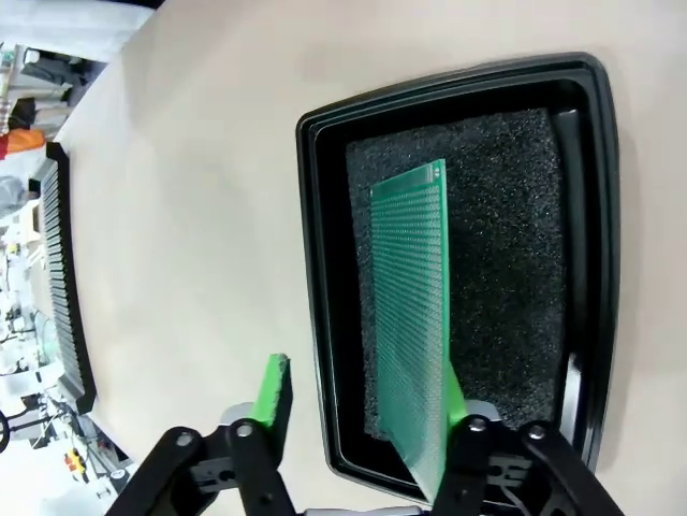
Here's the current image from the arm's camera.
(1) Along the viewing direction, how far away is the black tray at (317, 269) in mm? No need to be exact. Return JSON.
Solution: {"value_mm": 184}
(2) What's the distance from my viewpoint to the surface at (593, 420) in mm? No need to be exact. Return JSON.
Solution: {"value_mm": 117}
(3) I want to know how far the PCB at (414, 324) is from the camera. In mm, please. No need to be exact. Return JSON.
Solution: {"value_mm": 129}
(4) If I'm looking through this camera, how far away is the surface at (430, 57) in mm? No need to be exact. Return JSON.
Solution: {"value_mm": 163}
